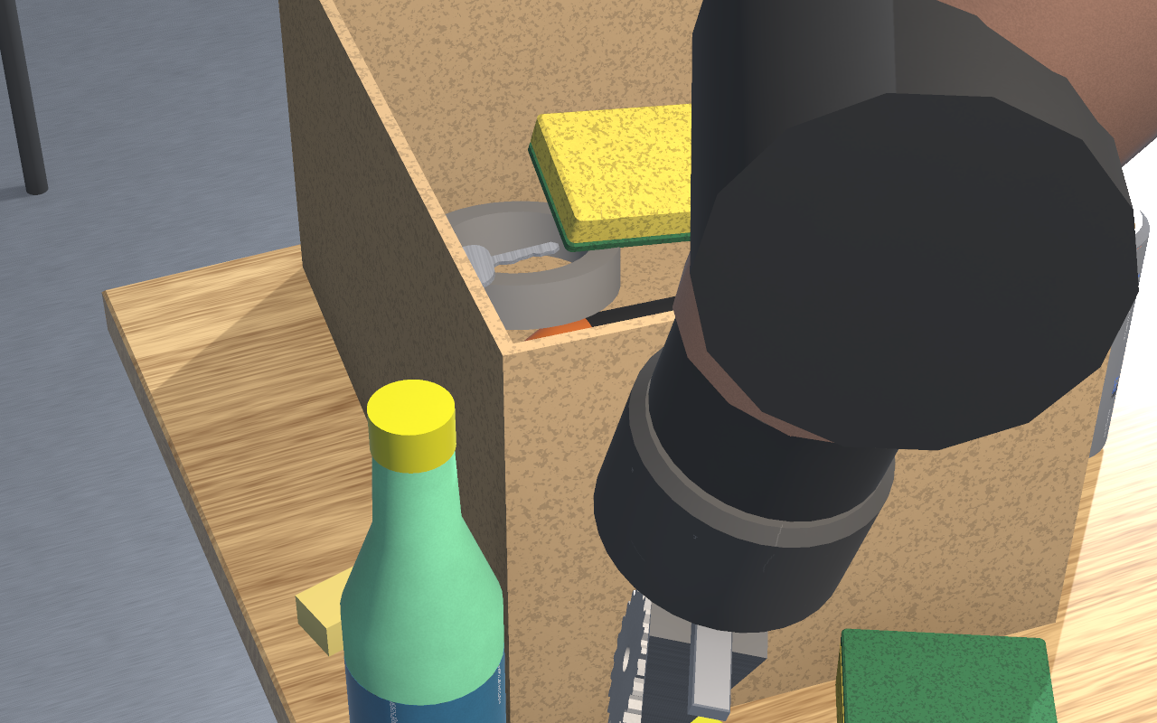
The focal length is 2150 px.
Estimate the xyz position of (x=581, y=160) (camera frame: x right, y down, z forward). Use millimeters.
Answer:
(2, -100, 1071)

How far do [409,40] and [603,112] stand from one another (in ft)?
0.367

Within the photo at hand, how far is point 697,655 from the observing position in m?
0.633

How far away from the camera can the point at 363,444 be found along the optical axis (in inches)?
42.22

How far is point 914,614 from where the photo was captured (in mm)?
940

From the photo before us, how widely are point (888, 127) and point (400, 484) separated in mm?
307

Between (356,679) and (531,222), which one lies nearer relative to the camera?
(356,679)

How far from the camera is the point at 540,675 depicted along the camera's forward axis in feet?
2.895

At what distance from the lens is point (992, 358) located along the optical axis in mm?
512

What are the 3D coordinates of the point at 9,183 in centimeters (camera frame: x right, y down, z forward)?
(-73.2, -23.0, 276.0)

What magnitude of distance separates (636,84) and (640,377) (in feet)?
1.890

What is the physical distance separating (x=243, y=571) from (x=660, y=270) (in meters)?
0.311

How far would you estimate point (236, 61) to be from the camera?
3.003 meters

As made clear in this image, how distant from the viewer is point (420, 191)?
856mm

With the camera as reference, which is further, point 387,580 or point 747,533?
point 387,580

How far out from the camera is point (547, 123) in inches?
42.58

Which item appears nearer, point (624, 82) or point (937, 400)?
point (937, 400)
